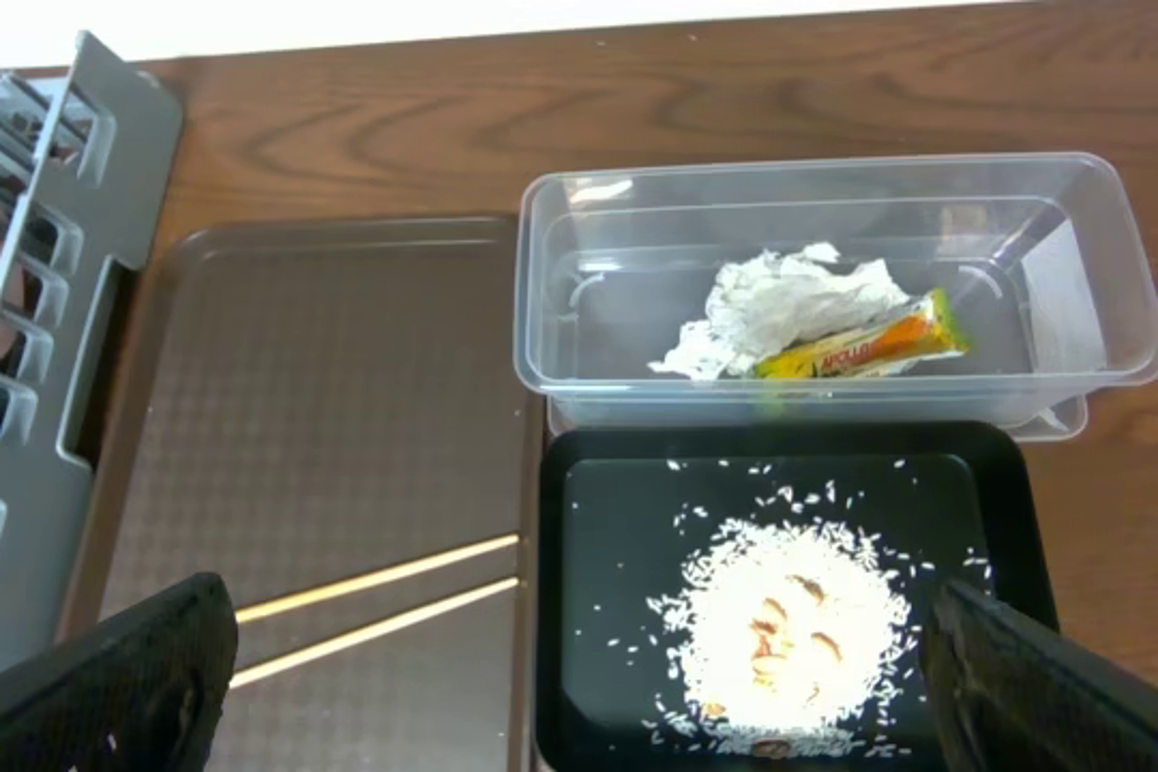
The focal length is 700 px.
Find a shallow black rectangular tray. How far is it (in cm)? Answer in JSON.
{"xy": [597, 515], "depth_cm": 43.0}
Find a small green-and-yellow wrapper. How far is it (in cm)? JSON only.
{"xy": [865, 342], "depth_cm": 42.4}
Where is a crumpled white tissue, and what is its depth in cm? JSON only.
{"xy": [790, 301], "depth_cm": 43.8}
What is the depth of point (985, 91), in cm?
50.4
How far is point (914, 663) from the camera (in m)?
0.379
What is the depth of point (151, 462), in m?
0.474
